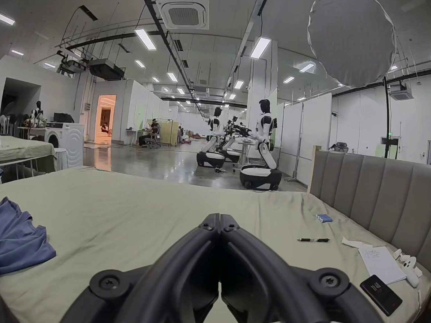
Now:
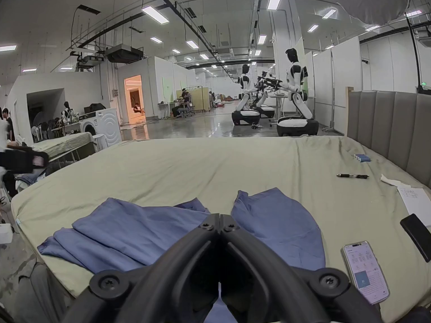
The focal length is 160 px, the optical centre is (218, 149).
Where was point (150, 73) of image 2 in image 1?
[125, 95]
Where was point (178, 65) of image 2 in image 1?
[154, 93]
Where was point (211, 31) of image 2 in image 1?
[193, 67]
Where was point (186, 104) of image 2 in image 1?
[153, 135]
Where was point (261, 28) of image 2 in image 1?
[240, 74]
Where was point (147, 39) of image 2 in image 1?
[131, 61]
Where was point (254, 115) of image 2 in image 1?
[219, 159]
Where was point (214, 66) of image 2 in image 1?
[188, 102]
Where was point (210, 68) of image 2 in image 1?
[184, 103]
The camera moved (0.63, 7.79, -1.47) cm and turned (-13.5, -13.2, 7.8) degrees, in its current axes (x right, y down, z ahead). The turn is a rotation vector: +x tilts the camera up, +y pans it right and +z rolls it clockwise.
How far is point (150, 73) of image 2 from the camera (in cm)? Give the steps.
Same point in image 1: (125, 95)
Lens distortion: too large to triangulate
Depth by eye ≈ 654.0 cm
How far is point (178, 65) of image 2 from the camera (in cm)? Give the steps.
Same point in image 1: (154, 93)
Lens distortion: too large to triangulate
Depth by eye ≈ 758.1 cm
